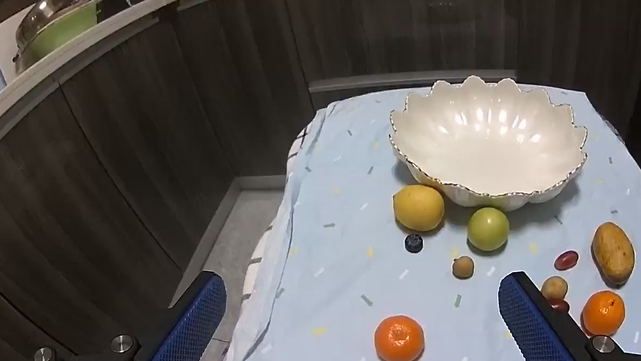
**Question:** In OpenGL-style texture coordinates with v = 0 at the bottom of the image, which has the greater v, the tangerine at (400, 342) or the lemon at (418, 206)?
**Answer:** the lemon

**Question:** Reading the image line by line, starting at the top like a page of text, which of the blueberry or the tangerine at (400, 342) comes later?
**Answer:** the tangerine

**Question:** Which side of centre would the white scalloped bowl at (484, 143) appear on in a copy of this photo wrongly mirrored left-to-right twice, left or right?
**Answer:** right

